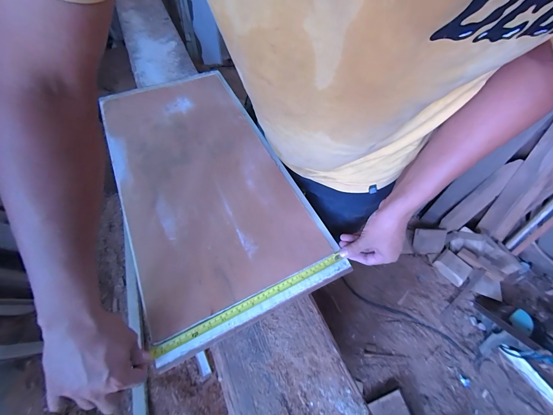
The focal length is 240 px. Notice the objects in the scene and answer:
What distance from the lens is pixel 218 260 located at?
46.4cm

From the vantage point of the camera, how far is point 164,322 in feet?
1.33

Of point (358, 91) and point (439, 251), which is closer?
point (358, 91)

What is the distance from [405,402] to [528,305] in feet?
2.53

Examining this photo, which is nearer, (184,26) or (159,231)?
(159,231)

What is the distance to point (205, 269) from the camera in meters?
0.45

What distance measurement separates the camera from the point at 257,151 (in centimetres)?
62.0

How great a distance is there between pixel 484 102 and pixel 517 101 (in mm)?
31

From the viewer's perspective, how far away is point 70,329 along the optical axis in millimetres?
274

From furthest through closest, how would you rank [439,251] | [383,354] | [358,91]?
[439,251] > [383,354] > [358,91]

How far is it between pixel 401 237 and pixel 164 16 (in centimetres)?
114.0

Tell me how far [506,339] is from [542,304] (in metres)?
0.39

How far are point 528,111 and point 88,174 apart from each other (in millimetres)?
517

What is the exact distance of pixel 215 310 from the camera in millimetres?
419

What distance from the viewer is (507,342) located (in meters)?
0.92

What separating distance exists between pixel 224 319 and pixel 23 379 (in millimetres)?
647

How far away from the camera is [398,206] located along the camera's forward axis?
391 millimetres

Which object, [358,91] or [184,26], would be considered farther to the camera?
[184,26]

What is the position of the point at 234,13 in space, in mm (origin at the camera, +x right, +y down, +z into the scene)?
(-35, -164, 208)

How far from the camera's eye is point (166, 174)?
569mm

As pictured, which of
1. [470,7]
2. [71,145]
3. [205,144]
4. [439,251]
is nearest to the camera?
[470,7]

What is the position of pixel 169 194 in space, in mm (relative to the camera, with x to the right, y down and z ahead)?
(-236, -28, 540)

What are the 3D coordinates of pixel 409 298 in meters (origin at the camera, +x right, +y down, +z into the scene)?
(0.608, 0.413, 1.116)
